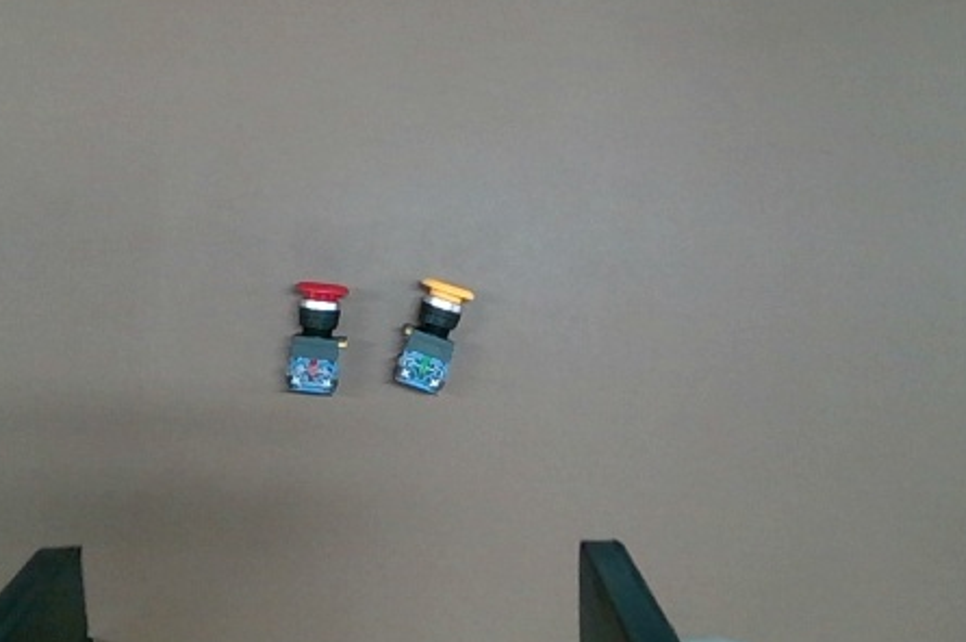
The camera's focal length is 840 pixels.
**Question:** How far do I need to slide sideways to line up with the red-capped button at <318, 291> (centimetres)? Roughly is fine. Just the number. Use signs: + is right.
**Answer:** -3

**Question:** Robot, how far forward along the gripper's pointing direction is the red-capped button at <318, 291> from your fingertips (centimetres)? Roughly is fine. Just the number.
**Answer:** 43

